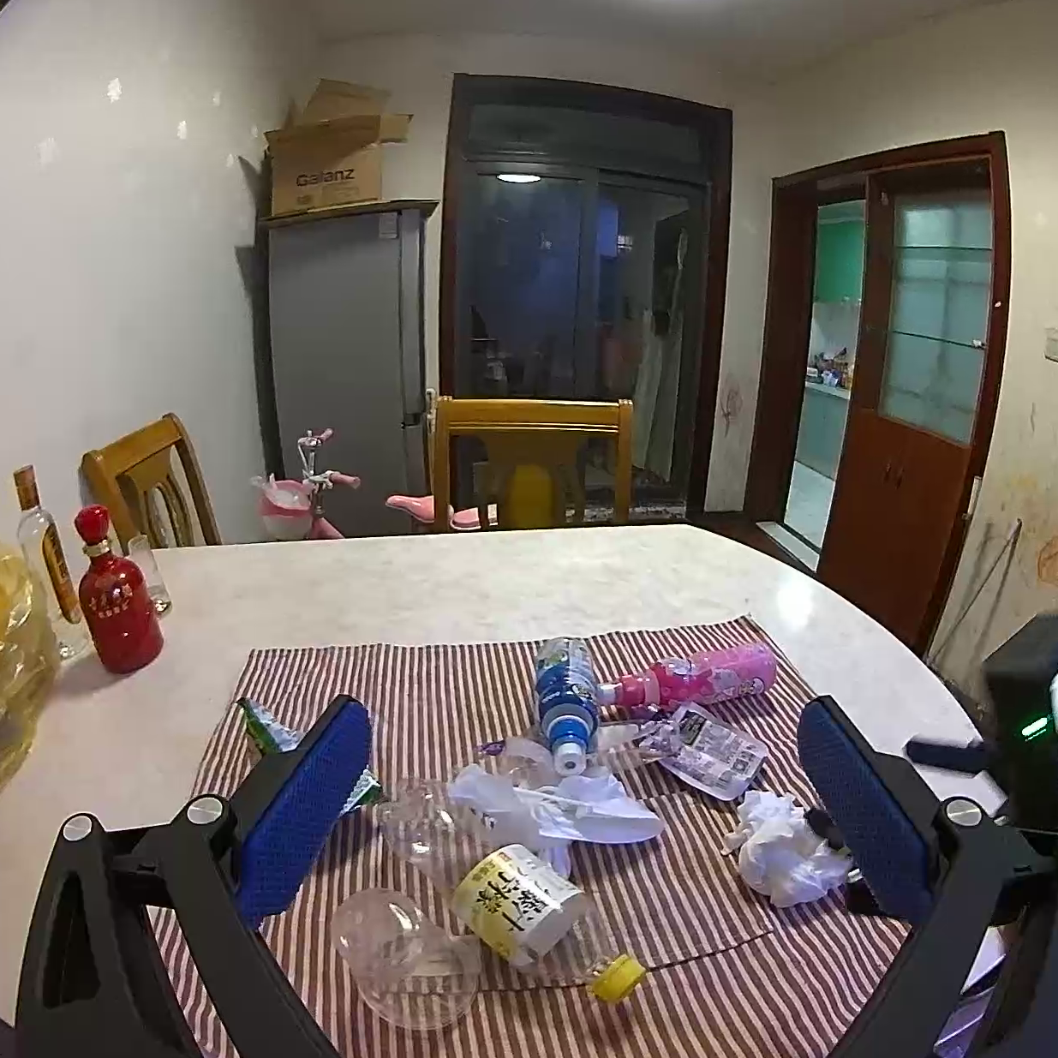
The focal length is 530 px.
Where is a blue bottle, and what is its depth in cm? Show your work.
Pixel: (567, 683)
Edges: (537, 707), (597, 705)
Size in pixels = sqrt((597 - 537)^2 + (707 - 705)^2) = 60 px
Real size ≈ 4.8 cm
Distance from the camera = focal length * real size / size in pixels = 530 * 4.8 / 60 = 42.4 cm
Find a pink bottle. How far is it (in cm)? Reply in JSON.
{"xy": [738, 672], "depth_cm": 48.5}
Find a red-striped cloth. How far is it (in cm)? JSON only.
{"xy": [753, 989], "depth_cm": 23.2}
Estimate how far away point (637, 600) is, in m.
0.69
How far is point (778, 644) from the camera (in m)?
0.60
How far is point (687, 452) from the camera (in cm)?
307.4
